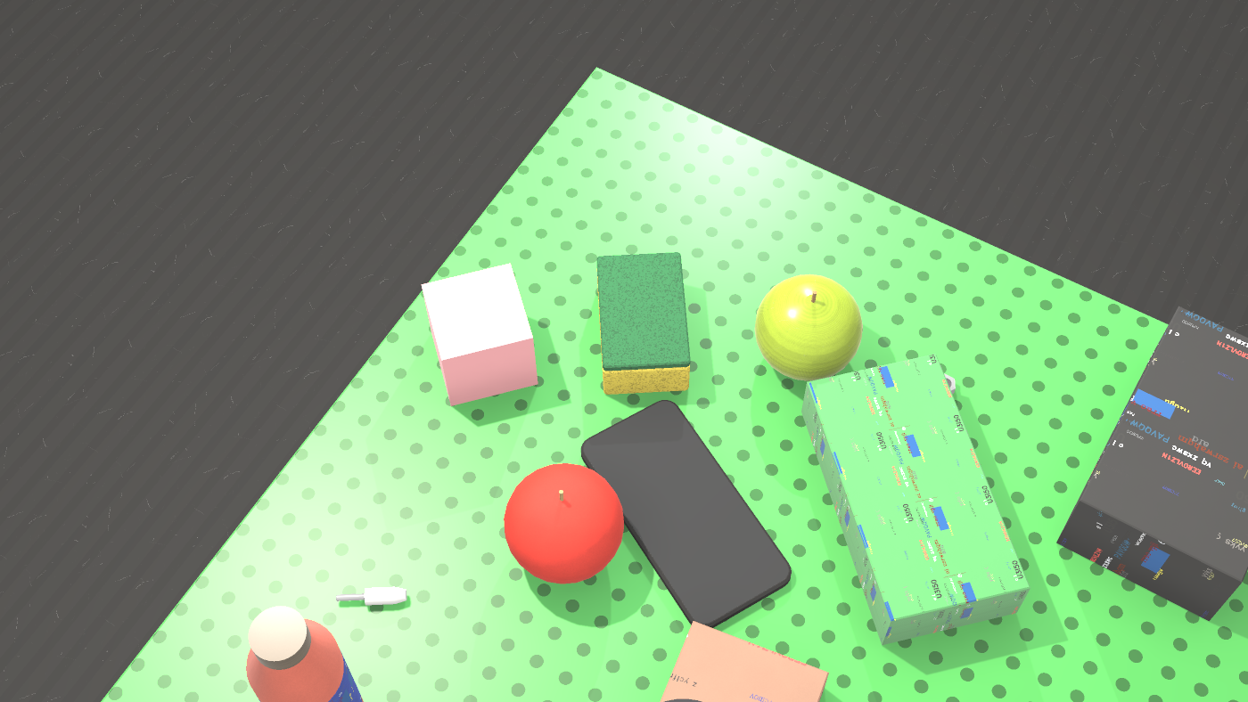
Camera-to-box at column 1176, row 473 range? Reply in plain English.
From where the picture was taken, the box at column 1176, row 473 is about 37.2 inches away.
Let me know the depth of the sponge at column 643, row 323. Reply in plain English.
The distance from the camera to the sponge at column 643, row 323 is 40.6 inches.
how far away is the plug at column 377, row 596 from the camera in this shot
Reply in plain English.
The range from the camera to the plug at column 377, row 596 is 37.9 inches.
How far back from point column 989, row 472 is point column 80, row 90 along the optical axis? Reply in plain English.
The depth gap between point column 989, row 472 and the farther point column 80, row 90 is 41.0 inches.
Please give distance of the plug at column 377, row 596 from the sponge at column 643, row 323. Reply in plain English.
The real-world distance between the plug at column 377, row 596 and the sponge at column 643, row 323 is approximately 9.6 inches.
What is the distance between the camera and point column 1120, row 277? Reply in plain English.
In this image, the depth of point column 1120, row 277 is roughly 74.7 inches.
